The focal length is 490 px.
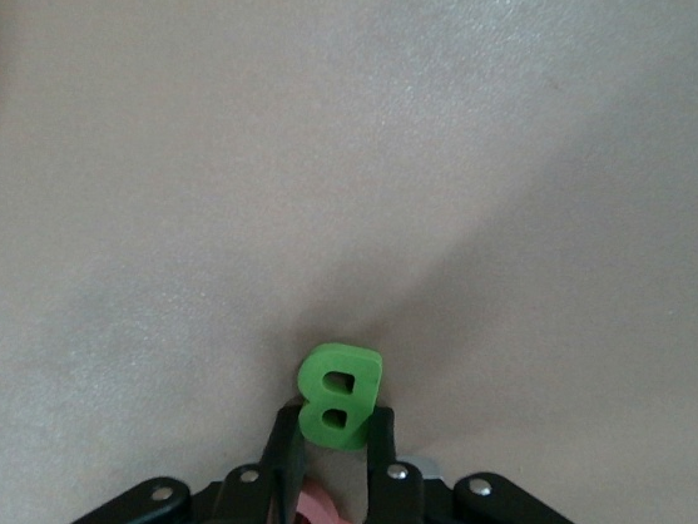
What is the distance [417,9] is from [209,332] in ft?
0.384

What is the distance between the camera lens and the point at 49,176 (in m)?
0.151

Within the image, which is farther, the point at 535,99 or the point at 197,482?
the point at 197,482

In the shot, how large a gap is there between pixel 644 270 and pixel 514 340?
0.152 ft

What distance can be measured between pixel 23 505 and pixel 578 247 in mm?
201

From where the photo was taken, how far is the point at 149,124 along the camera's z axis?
14.8 cm

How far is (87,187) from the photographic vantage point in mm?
151

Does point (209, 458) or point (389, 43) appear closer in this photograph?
point (389, 43)

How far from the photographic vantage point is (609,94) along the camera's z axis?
0.141 meters

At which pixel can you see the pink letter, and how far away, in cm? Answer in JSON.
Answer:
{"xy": [323, 523], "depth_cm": 15.2}

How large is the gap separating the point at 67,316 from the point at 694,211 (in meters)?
0.200

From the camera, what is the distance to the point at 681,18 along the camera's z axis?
0.452ft

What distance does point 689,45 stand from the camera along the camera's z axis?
0.139 m

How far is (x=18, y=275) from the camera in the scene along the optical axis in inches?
6.12

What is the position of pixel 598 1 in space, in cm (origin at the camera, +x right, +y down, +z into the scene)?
(7.3, -7.7, 13.8)

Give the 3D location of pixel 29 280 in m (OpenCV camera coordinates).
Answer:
(-0.101, 0.006, 0.156)

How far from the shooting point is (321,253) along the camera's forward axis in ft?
0.496
